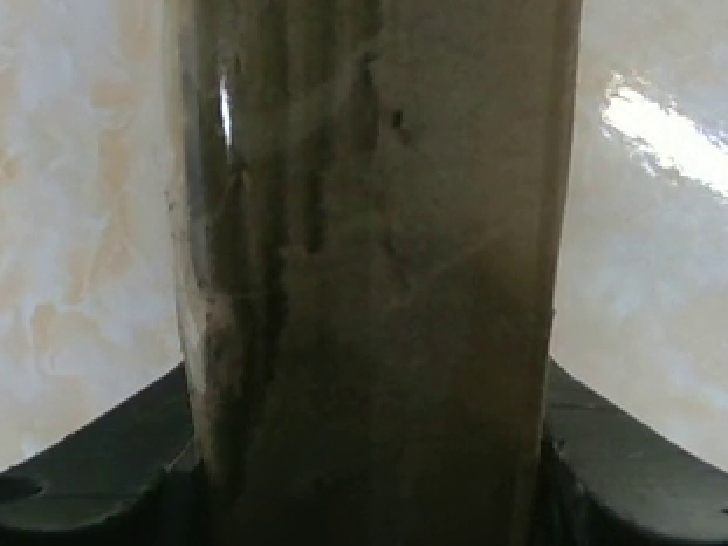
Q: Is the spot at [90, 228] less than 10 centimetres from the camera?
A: Nope
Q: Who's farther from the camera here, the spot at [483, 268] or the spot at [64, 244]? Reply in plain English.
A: Probably the spot at [64, 244].
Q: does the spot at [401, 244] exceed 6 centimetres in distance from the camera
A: Yep
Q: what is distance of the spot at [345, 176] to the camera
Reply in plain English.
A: Somewhere near 7.4 centimetres.
